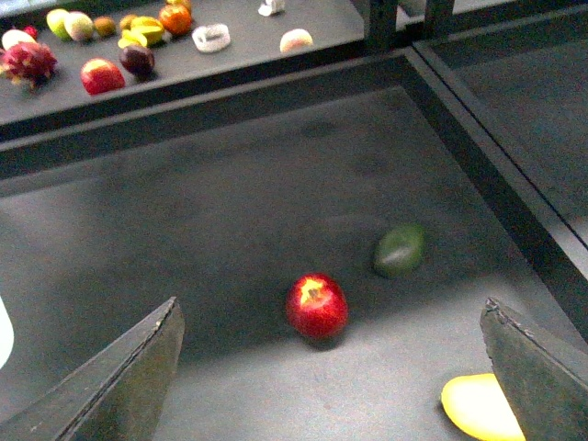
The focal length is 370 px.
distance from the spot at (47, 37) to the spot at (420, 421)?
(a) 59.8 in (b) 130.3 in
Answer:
a
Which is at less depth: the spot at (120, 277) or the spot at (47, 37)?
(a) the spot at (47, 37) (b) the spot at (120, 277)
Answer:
b
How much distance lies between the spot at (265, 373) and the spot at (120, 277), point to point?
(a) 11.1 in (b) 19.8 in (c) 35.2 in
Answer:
a
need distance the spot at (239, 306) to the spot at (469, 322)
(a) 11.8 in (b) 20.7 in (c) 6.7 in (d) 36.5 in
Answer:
a
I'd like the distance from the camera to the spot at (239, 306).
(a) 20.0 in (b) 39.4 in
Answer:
a
